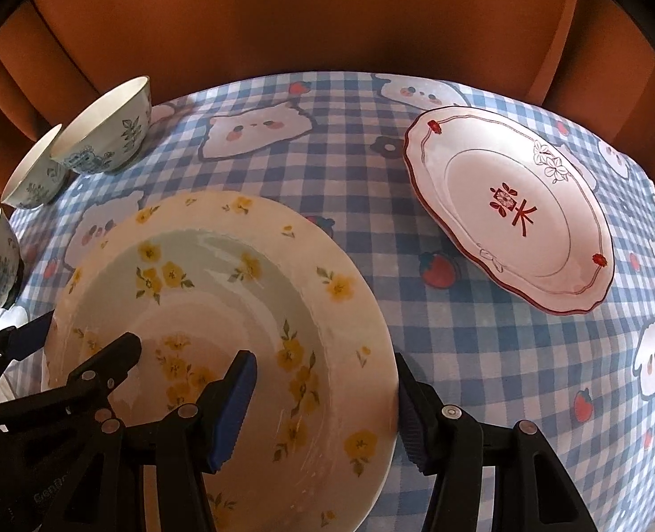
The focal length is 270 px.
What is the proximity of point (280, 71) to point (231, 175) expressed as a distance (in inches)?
7.03

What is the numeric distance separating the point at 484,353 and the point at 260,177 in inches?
7.26

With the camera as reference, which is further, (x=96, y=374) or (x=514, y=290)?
(x=514, y=290)

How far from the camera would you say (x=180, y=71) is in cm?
23.9

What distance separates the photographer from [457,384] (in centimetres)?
12.0

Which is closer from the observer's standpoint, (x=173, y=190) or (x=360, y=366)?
(x=360, y=366)

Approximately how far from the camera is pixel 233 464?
10.0 centimetres

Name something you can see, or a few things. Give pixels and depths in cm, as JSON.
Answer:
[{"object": "red-rimmed plate", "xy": [513, 206], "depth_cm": 16.4}]

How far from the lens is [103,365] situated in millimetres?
88

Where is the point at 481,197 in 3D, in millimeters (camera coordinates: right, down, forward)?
(108, -50, 167)

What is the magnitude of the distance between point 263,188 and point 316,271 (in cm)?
10.0

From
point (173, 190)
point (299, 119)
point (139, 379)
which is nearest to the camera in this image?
point (139, 379)

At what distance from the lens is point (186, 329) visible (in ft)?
0.42

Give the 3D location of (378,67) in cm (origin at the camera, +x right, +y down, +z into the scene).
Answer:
(6.0, -23.3, 25.6)

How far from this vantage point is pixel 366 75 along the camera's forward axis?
0.818 ft

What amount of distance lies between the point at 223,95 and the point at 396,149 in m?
0.21

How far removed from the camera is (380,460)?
7.8 cm

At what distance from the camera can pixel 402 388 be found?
0.285ft
